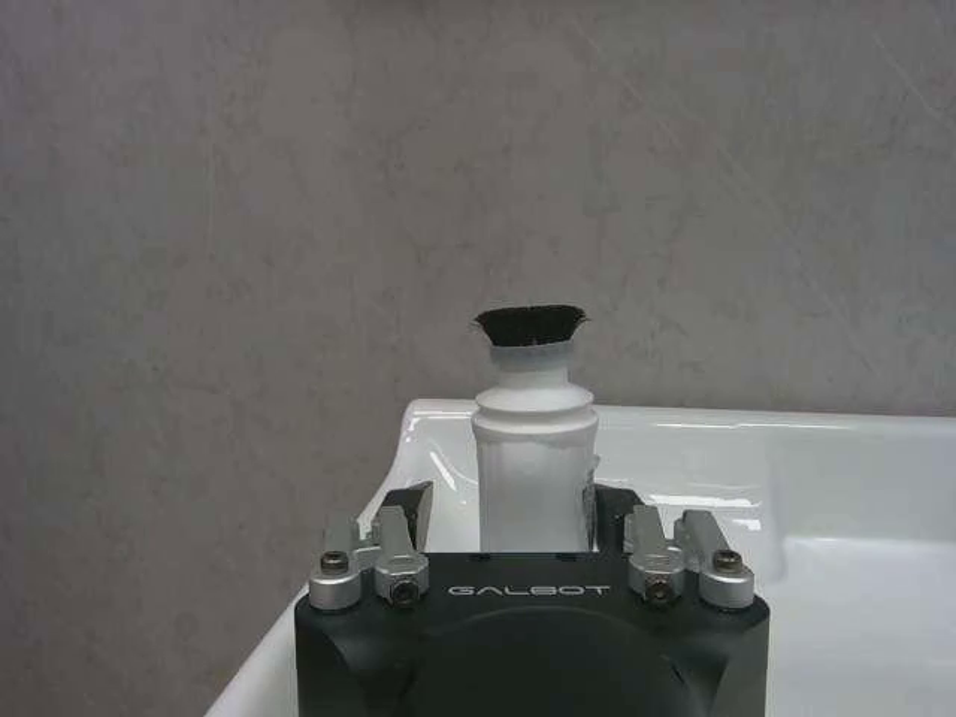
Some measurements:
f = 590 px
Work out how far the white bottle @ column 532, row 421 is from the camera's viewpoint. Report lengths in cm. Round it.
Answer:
The z-distance from the camera to the white bottle @ column 532, row 421 is 17 centimeters.
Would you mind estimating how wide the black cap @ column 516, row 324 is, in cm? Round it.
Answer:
The width of the black cap @ column 516, row 324 is 1 centimeter.
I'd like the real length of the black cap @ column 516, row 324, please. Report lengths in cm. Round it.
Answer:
The longest measurement of the black cap @ column 516, row 324 is around 3 centimeters.
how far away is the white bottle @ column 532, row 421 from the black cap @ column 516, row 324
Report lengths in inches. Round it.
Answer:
distance from the black cap @ column 516, row 324 to the white bottle @ column 532, row 421 is roughly 1 inch
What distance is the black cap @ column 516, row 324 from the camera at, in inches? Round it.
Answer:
The black cap @ column 516, row 324 lies at roughly 7 inches from the camera.
